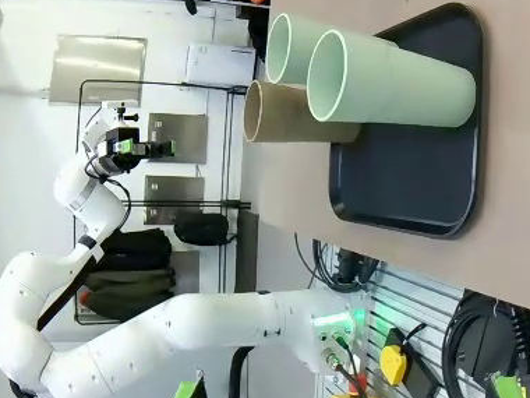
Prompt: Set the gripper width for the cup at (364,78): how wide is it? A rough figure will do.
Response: About 75 mm

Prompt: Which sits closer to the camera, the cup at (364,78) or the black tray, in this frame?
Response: The cup

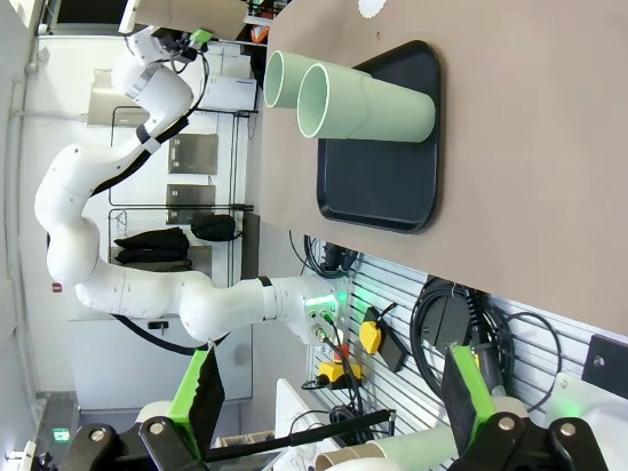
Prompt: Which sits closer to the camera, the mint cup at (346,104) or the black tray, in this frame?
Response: The mint cup

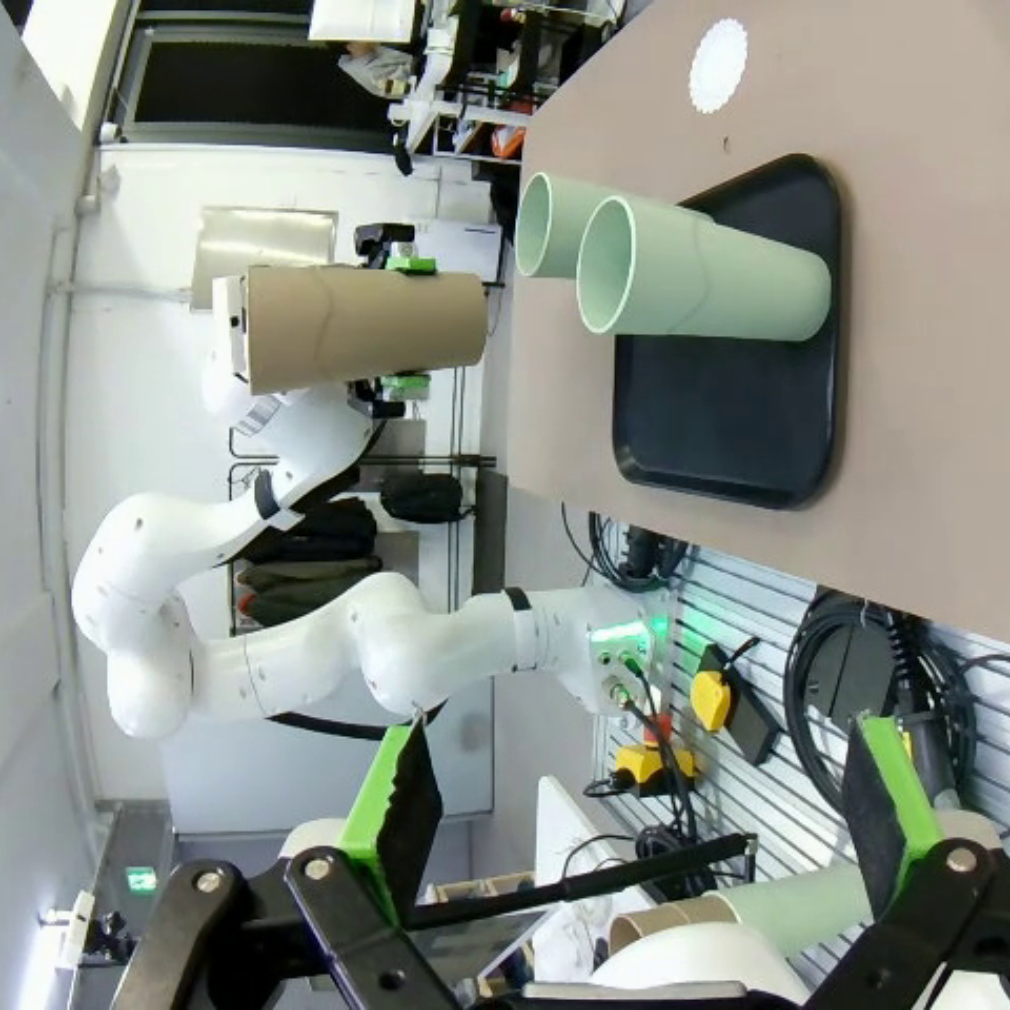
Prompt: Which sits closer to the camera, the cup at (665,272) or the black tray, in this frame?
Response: The cup

